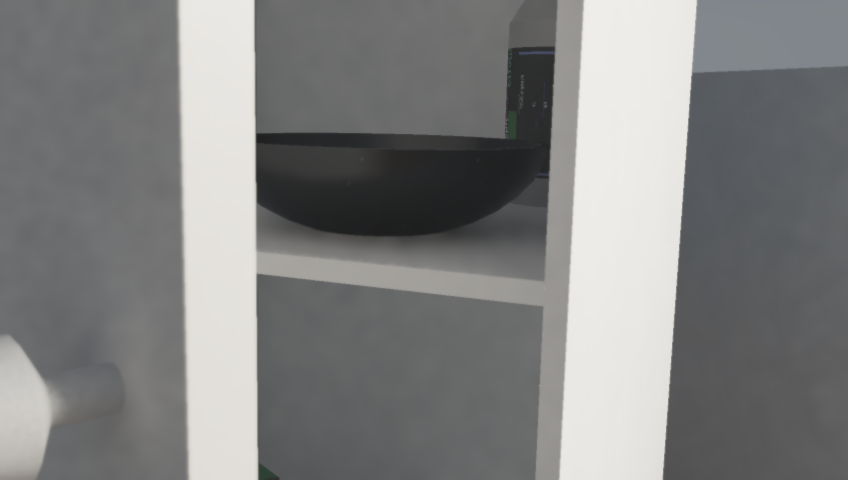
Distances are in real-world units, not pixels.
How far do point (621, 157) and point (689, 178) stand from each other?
1.068 metres

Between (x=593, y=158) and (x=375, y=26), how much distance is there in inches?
14.08

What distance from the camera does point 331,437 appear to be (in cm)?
66.1

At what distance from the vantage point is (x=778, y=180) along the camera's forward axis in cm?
114.0

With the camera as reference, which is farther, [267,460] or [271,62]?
[267,460]

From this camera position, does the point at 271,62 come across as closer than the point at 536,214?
No

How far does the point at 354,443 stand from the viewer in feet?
2.145

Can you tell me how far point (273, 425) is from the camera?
0.680 m

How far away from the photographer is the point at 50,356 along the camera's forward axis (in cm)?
19.3

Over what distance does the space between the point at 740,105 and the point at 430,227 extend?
1001 mm

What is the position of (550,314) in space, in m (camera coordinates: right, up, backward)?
(0.038, -0.023, -0.263)

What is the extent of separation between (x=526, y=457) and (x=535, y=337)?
0.284ft

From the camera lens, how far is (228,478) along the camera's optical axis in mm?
157

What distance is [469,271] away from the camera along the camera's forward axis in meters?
0.275

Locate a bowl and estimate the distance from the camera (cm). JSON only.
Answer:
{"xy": [390, 179], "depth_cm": 30.2}

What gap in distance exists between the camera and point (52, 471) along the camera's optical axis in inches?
7.82

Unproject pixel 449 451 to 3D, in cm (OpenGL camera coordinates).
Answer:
(1.8, -15.3, -62.4)

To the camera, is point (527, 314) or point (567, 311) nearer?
point (567, 311)
